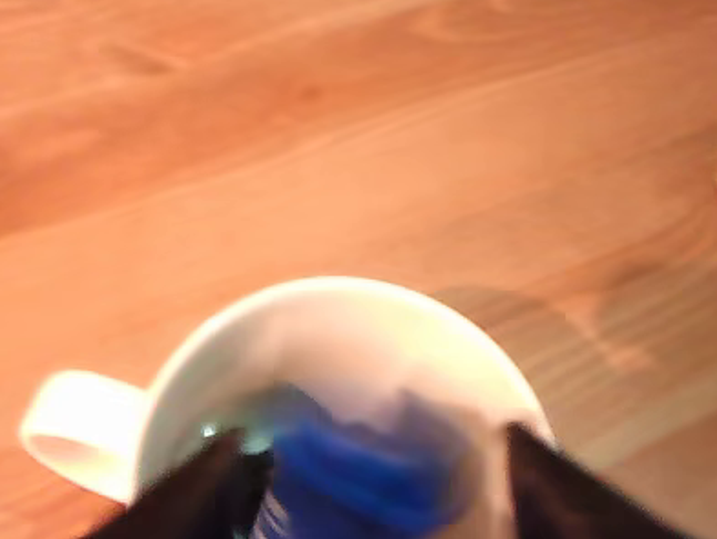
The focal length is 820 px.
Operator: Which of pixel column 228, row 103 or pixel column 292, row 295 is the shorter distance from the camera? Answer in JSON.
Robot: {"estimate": "pixel column 292, row 295"}
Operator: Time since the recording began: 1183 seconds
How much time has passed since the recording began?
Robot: 1183 seconds have passed since the recording began.
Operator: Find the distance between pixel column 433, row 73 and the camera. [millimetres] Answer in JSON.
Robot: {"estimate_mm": 312}
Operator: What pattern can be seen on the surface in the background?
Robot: It has a streaky brown wood grain.
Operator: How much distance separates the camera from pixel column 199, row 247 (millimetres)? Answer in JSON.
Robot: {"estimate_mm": 262}
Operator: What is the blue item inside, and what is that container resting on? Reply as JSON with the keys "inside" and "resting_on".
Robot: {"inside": "white mug", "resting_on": "wooden surface"}
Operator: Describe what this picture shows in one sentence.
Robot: A blurry close-up shows a white mug with something blue in it on a wooden surface, with dark gripper fingers at the bottom edge.
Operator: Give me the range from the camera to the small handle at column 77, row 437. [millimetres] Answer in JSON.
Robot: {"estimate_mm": 163}
